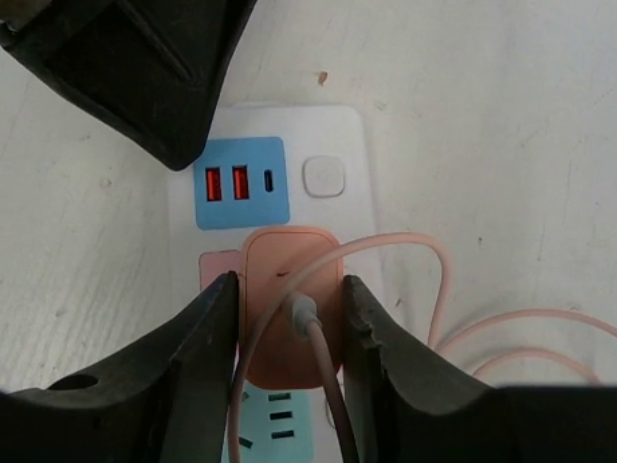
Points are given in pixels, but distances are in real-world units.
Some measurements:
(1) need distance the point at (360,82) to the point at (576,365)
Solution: Going straight from the point at (360,82) to the point at (576,365) covers 15.4 centimeters.
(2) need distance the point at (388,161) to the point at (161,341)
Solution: Going straight from the point at (388,161) to the point at (161,341) covers 15.4 centimeters.
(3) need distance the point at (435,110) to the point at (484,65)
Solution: Going straight from the point at (435,110) to the point at (484,65) covers 3.5 centimeters.
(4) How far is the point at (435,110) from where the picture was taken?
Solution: The distance between the camera and the point at (435,110) comes out to 23.6 centimeters.
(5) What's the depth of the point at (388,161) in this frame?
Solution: From the lens, the point at (388,161) is about 22.8 centimeters away.
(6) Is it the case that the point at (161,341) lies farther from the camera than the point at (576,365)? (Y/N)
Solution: N
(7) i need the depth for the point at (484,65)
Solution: The depth of the point at (484,65) is 24.3 centimeters.
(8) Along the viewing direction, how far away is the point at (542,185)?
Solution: The estimated depth of the point at (542,185) from the camera is 23.5 centimeters.
